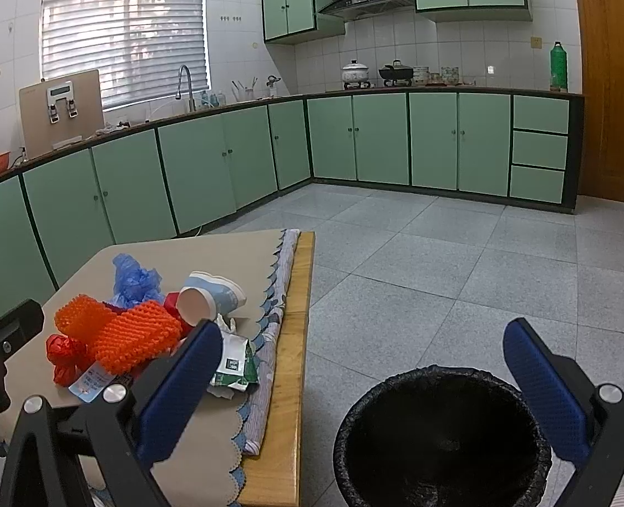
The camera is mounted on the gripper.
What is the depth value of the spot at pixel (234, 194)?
2.30 meters
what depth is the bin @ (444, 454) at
0.57 meters
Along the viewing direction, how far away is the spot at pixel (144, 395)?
0.08 meters
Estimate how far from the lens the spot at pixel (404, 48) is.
2.35 meters
